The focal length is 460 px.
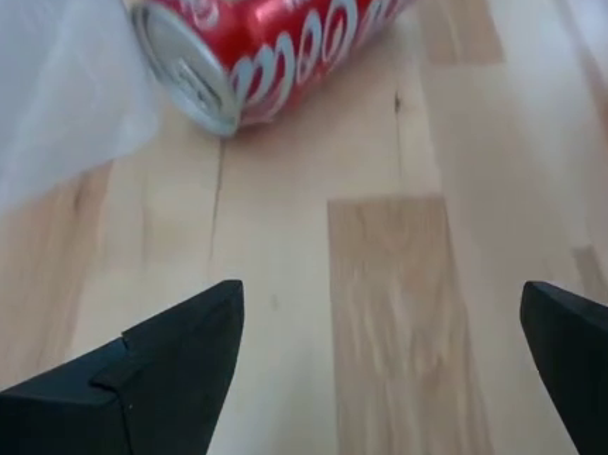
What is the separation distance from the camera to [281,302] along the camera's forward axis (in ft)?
0.53

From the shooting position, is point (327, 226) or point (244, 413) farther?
point (327, 226)

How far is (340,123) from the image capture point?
0.653ft

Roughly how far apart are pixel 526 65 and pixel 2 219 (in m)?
0.24

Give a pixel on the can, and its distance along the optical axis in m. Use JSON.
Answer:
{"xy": [280, 42], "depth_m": 0.160}

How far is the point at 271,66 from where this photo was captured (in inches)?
6.36

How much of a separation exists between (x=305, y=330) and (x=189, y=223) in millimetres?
62

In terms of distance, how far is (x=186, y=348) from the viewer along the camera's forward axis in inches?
3.12

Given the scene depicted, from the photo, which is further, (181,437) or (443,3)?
(443,3)

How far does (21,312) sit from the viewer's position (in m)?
0.17

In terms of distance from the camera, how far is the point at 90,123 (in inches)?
8.10

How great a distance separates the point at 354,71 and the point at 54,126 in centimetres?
13.6

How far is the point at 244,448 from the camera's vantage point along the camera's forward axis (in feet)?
0.46

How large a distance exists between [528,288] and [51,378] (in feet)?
0.30

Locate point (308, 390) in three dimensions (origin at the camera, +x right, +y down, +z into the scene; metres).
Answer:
(0.002, 0.052, 0.146)

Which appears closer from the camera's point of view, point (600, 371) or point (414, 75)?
point (600, 371)

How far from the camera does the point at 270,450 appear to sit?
0.457ft

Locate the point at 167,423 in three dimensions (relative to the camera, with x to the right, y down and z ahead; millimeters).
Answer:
(-21, 31, 74)
